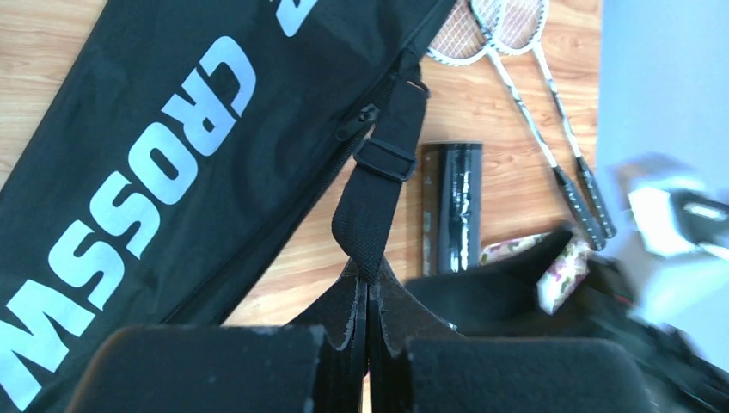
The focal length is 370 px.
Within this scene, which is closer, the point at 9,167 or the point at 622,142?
the point at 9,167

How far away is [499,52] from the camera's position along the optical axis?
1.656ft

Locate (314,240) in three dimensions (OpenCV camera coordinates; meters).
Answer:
(-0.057, 0.030, 0.372)

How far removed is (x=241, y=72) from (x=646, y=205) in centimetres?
29.3

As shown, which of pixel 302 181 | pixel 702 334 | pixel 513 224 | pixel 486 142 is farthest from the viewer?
pixel 702 334

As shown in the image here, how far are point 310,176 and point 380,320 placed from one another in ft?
0.84

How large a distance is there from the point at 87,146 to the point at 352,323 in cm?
27.3

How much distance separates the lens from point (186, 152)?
0.29 metres

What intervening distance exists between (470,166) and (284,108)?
20.3 cm

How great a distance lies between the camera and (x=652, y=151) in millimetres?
656

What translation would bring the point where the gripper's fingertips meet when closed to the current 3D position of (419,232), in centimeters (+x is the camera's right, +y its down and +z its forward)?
(5.9, 1.0, 30.2)

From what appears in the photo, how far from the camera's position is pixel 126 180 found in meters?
0.27

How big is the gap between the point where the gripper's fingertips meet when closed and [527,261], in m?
0.13

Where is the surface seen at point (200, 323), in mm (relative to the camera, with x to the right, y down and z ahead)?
(-144, 95, 312)

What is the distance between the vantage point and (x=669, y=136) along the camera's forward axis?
63.2 cm

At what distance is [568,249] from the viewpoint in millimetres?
226

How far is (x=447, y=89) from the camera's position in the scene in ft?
1.49

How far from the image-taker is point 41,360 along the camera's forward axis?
0.843ft

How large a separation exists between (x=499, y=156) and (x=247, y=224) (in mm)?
362

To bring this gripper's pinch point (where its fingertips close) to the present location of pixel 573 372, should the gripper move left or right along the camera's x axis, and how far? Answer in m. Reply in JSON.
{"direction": "right", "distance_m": 0.018}

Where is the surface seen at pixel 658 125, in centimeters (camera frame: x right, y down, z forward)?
(50.3, -14.9, 64.2)

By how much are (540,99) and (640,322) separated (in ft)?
1.53

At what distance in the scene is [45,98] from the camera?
0.803 ft

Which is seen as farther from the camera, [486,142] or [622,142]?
[622,142]

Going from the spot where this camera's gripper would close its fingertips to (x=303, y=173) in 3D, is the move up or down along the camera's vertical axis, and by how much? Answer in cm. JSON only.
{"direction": "up", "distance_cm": 5.1}

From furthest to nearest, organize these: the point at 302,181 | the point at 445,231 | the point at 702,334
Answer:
1. the point at 702,334
2. the point at 445,231
3. the point at 302,181

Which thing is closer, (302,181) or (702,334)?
(302,181)
